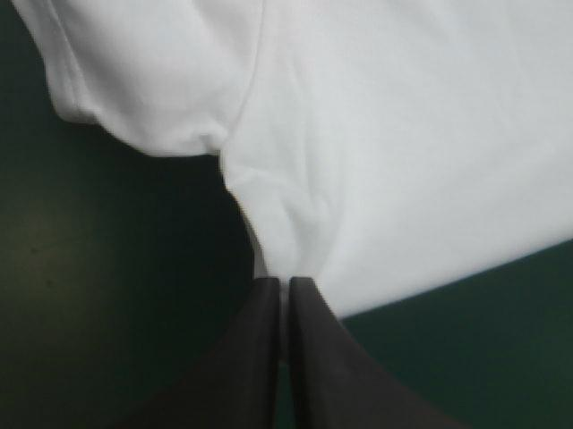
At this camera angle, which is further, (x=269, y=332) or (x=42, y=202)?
(x=42, y=202)

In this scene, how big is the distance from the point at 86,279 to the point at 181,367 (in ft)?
0.163

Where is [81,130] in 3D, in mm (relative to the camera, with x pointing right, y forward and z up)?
(-72, 161, 23)

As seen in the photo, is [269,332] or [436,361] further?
[436,361]

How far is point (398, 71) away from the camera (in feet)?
0.557

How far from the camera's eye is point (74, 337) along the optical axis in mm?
168

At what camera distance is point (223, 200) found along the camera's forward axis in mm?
169

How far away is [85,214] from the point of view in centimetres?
16.5

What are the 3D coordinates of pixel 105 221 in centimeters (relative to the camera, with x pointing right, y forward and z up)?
(-6.6, 16.6, -1.1)

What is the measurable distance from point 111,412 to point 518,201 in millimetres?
179

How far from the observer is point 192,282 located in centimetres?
17.1

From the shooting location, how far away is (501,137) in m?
0.176

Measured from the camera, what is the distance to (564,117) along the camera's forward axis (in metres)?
0.179

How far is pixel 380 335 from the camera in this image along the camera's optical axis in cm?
18.2

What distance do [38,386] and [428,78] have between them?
7.42 inches

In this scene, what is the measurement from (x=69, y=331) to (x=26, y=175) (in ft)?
0.196

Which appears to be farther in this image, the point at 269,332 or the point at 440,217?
the point at 440,217

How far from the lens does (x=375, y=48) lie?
0.551 feet

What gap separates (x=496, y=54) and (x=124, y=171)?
0.151 m

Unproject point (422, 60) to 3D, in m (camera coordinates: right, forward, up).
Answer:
(0.054, 0.172, 0.051)

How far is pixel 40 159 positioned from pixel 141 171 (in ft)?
0.113
